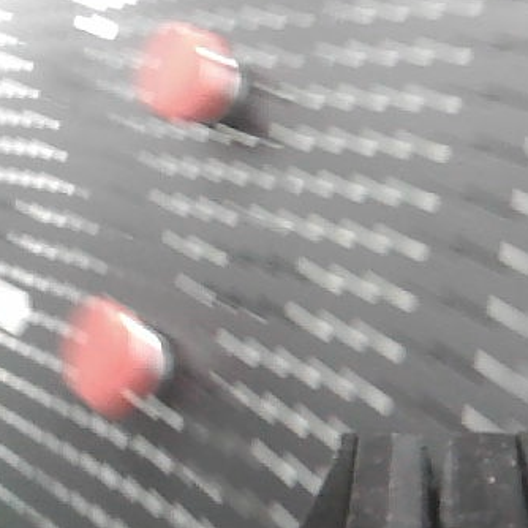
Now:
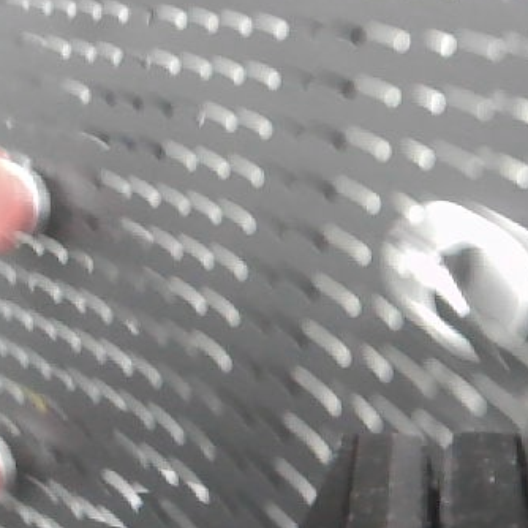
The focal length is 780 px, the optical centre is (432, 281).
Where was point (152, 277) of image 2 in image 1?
[270, 456]
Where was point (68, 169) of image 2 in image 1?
[193, 335]
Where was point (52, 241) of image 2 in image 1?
[166, 406]
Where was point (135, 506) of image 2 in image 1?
out of view
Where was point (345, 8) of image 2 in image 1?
[501, 183]
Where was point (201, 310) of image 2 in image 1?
hidden
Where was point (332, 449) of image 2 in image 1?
out of view
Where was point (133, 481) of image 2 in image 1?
out of view
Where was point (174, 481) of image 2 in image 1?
out of view
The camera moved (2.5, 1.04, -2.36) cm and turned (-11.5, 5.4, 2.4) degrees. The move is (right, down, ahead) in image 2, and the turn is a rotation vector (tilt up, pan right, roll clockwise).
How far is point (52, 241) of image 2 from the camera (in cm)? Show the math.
In image 1: (166, 406)
Lens distortion: small
Corrected for the turn = (166, 406) rotated by (11.5, -5.4, -2.4) degrees = (87, 263)
Disparity in x = 87 − 52 = 35 px
Pixels from centre = 87 − 432 = -345 px
Depth = (focal length × move right − pixels from centre × move ahead) ÷ disparity = (780 × 2.5 − (-345) × (-2.36)) ÷ 35 = (1950 − 814.2) ÷ 35 = 1135.8 ÷ 35 = 32.5 cm
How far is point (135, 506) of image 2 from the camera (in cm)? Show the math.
In image 1: out of view, so can't triangulate
Depth by eye ≈ 31.1 cm
